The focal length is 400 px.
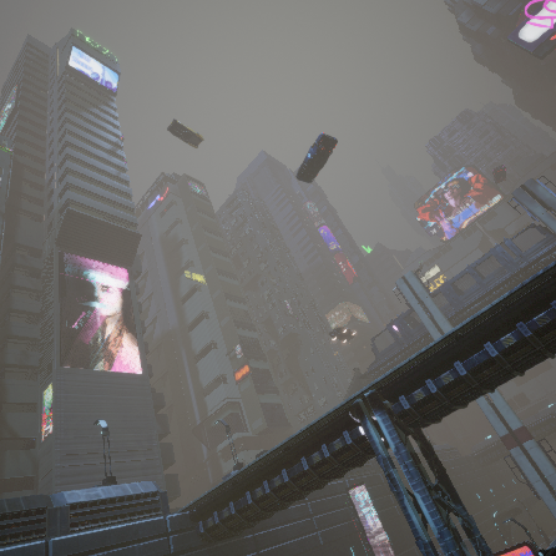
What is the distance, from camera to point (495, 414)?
35.0m

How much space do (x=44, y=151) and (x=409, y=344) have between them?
2221 inches

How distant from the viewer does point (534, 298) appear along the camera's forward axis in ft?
47.3

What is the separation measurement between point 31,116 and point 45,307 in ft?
122

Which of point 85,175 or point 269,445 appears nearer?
point 85,175

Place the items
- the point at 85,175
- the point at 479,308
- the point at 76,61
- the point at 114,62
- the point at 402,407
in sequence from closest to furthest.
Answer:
1. the point at 402,407
2. the point at 479,308
3. the point at 85,175
4. the point at 76,61
5. the point at 114,62

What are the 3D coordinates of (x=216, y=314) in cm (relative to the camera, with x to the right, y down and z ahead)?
(-1098, 631, 7088)

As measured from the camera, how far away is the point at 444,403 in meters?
16.2

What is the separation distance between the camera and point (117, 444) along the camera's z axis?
114 feet

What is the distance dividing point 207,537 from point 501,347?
18231mm

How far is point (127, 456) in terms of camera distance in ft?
113

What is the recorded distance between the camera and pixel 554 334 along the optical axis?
14.3 m

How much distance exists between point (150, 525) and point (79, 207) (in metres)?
35.9

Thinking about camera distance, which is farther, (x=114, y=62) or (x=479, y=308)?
(x=114, y=62)

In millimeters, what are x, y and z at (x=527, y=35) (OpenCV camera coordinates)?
(33701, -32827, 52568)

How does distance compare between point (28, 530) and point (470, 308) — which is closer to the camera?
point (28, 530)

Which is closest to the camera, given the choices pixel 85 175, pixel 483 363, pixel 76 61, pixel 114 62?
pixel 483 363

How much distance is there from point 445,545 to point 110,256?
143ft

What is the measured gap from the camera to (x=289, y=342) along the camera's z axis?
80742mm

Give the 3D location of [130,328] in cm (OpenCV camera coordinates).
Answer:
(-1691, 565, 4570)

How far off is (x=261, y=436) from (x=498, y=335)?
5009cm

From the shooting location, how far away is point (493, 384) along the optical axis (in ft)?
53.3

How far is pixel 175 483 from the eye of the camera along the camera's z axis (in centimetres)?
3963
